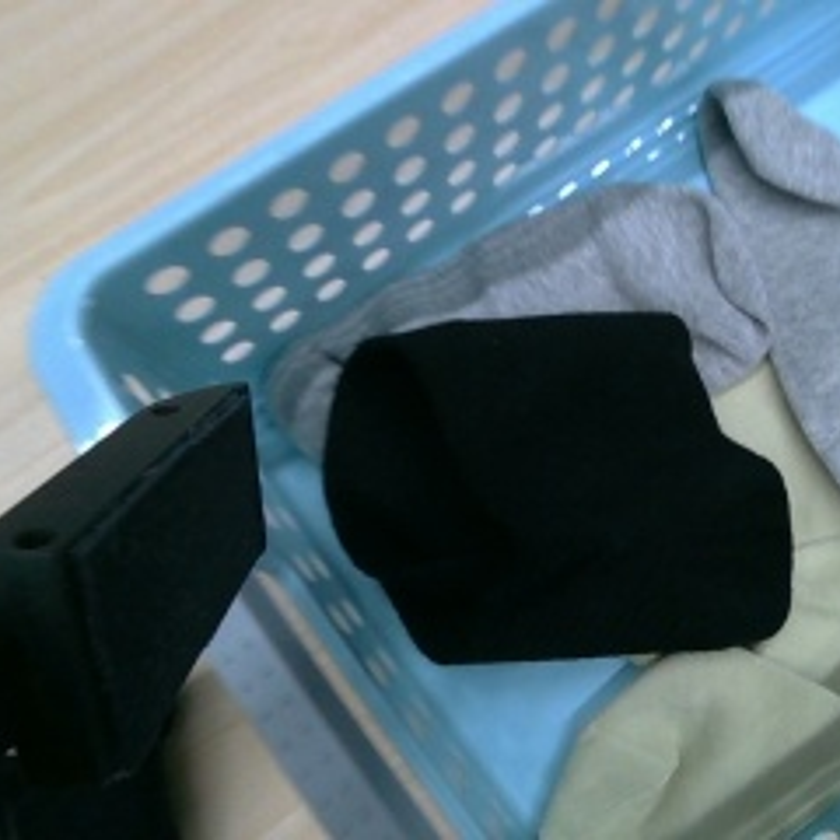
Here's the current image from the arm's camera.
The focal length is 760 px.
Width-wise, the folded black sock @ (554, 477) comes in at 4.6 inches.
For the beige cloth versus the folded black sock @ (554, 477), the deeper object is the beige cloth.
The vector from the beige cloth @ (740, 719) to the grey sock @ (813, 295) has a length of 4.9 inches.
